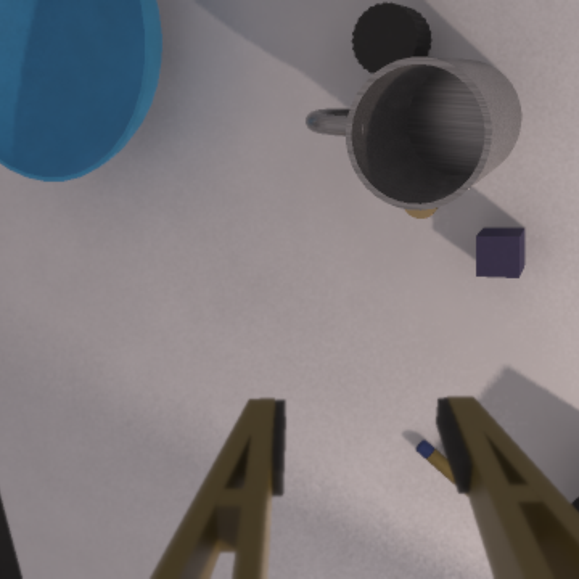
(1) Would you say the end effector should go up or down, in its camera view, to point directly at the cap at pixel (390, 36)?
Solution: up
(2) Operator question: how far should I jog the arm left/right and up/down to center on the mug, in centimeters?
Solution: right: 6.3, up: 0.2
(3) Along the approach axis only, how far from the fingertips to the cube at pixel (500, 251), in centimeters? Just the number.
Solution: 24.5
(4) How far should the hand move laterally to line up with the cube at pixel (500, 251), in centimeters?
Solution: right: 10.0
